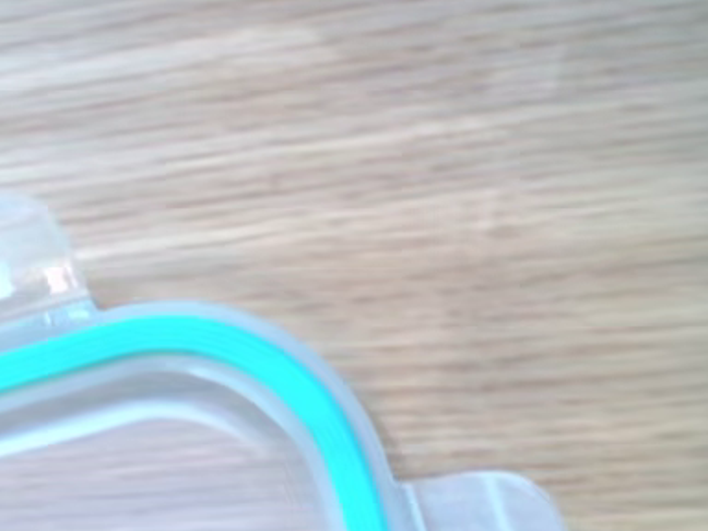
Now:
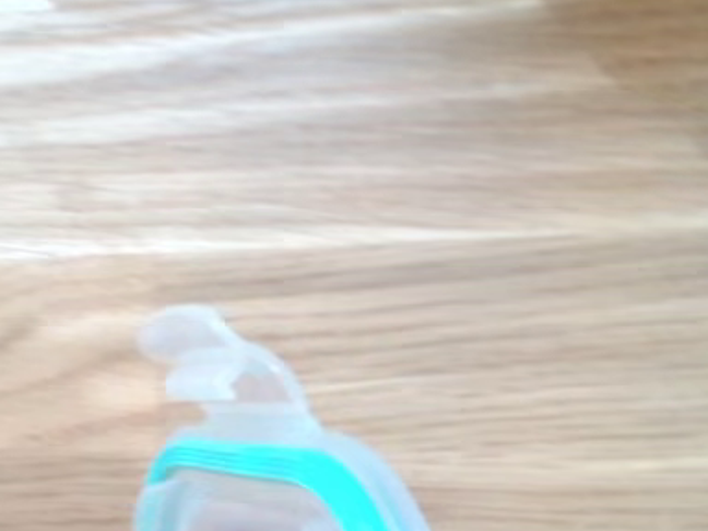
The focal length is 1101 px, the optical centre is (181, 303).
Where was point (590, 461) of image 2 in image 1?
[36, 262]
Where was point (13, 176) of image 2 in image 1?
out of view
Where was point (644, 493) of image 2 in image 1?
[97, 294]
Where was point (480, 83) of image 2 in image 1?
out of view
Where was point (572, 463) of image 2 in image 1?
[16, 266]
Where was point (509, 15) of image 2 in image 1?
out of view
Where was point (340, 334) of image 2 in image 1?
out of view
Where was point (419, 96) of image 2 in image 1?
out of view
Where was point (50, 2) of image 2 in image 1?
out of view
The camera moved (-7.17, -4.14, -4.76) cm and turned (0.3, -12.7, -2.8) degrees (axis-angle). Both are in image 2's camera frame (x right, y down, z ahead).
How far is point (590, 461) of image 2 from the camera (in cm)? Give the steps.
Same point in image 1: (36, 262)
Lens distortion: small
Without the rotation = (36, 262) rotated by (-0.3, 12.7, 2.8) degrees = (283, 267)
Parallax in x = 283 - 590 = -307 px
Pixels from centre = 283 - 181 = 102 px
Depth = (focal length * move right - pixels from centre * move ahead) / parallax = (1101 * (-7.17) - 102 * (-4.76)) / (-307) = (-7894.17 - (-485.52)) / (-307) = -7408.65 / (-307) = 24.1 cm
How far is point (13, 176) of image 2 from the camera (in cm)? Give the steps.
Same point in image 1: out of view, so can't triangulate
Depth ≈ 29.7 cm
